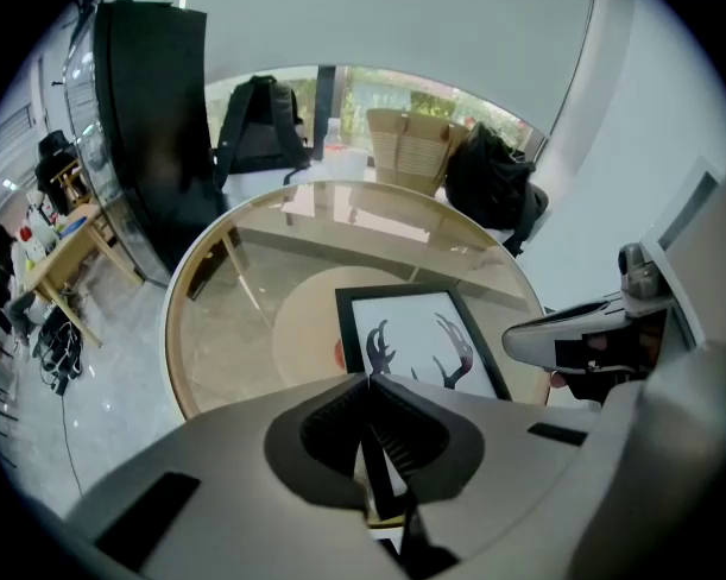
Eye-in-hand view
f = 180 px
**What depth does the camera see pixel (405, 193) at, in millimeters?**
Maybe 432 millimeters.

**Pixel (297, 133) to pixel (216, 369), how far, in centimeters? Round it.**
About 88 centimeters.

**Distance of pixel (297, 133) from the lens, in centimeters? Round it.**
It's about 50 centimeters away.

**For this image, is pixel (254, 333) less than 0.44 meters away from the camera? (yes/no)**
no

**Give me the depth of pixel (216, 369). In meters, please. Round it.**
Pixel (216, 369) sits about 0.49 meters away.

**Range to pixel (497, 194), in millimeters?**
Around 411 millimeters.

